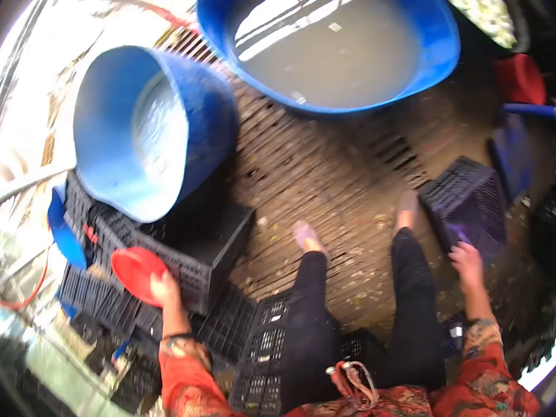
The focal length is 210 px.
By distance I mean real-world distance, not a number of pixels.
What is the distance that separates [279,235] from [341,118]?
0.57m

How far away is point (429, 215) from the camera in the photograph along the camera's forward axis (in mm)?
747

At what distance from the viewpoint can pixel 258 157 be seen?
84.8 cm

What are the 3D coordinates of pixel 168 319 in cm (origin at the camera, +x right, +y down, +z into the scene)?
(-23.5, 23.5, 36.7)

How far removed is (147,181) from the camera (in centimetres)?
80.7

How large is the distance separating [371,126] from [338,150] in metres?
0.17

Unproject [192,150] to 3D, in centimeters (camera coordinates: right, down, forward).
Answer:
(-21.2, -14.4, 48.7)

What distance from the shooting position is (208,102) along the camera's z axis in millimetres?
540

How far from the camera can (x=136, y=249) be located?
0.52 metres

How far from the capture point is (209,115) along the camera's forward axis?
0.55 m

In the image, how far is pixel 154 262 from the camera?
1.648 feet

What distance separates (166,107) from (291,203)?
2.365 ft

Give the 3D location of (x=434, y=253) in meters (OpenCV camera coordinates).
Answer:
(0.774, 0.225, 0.829)

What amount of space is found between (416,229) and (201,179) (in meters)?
0.88

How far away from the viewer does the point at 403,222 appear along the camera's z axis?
0.77 metres

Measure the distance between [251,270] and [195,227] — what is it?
362 millimetres

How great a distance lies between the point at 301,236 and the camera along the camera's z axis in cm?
91.2

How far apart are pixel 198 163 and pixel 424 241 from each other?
3.182 ft
